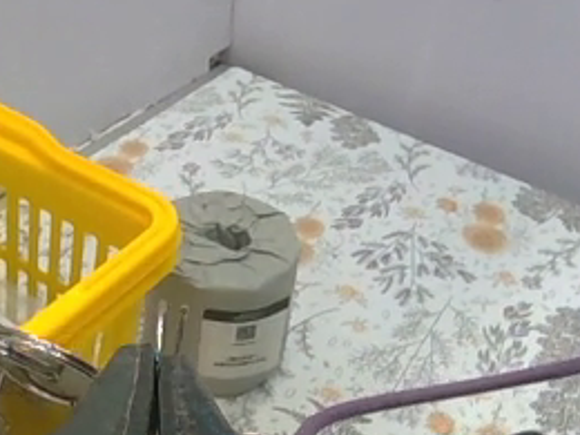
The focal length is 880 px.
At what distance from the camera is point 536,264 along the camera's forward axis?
31.82 inches

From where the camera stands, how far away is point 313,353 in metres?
0.684

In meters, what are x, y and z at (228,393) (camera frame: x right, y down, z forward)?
(-0.045, 0.128, 0.631)

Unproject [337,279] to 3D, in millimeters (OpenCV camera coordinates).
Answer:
(39, 54, 758)

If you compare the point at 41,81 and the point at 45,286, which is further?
the point at 41,81

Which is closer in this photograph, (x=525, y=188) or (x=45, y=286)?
(x=45, y=286)

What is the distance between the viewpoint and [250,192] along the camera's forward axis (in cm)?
84.4

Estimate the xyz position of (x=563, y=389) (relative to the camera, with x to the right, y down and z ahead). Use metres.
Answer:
(0.204, 0.130, 0.688)

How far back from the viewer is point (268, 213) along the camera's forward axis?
2.079ft

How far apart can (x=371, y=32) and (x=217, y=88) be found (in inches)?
6.96

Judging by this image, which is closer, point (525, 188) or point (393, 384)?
point (393, 384)

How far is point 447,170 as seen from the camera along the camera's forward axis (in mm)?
912

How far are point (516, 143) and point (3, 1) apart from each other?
0.526m

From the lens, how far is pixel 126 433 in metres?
0.100

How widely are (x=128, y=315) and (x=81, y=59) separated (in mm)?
495

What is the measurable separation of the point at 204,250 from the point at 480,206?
0.369m

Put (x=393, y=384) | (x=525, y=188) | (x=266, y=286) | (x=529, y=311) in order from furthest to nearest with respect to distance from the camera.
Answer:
(x=525, y=188) > (x=529, y=311) > (x=393, y=384) > (x=266, y=286)

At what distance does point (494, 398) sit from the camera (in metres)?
0.671

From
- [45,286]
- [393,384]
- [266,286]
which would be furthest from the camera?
[393,384]

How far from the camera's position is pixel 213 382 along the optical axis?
62.2 centimetres

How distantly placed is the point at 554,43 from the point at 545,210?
6.19 inches

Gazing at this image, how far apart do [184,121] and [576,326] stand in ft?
1.429

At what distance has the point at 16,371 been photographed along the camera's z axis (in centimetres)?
33.6
